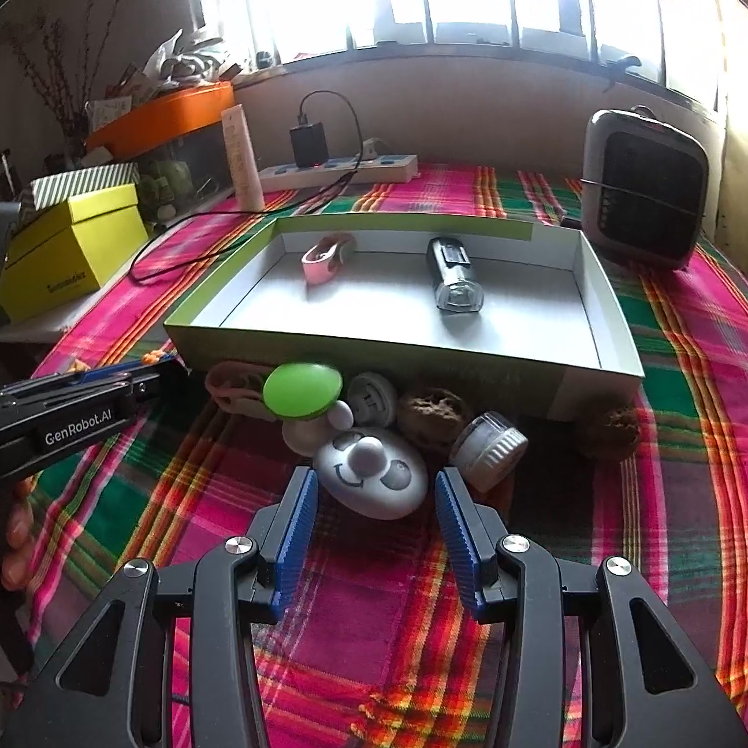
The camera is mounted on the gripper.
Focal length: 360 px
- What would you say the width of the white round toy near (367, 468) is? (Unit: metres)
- about 0.041 m
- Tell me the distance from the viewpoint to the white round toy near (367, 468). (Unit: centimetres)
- about 11.9 cm
